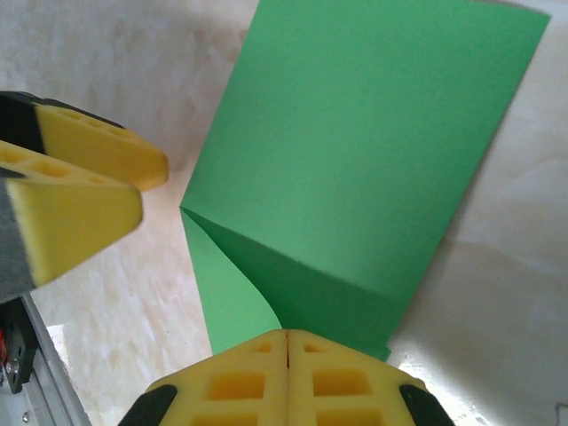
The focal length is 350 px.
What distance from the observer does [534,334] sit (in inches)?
3.54

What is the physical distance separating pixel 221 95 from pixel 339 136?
0.245 feet

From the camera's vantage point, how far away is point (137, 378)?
0.21 m

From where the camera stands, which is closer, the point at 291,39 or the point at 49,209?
the point at 49,209

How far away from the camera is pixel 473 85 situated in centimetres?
9.9

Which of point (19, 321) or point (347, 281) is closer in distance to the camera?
point (347, 281)

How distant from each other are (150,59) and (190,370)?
199mm

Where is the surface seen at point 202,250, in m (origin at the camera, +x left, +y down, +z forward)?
(0.035, 0.014, 0.148)

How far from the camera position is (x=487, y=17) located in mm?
97

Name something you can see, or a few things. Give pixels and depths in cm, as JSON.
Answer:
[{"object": "green sheet", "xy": [355, 151], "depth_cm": 11.8}]

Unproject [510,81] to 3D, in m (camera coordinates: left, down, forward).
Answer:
(-0.061, -0.037, 0.094)

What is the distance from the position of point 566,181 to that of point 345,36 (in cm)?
8.1

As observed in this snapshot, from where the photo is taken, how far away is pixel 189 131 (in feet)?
0.60

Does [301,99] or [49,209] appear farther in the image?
[301,99]

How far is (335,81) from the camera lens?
123 millimetres

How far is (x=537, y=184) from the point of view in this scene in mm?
90

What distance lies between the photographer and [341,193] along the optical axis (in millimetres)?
120

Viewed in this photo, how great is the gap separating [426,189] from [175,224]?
0.13 meters
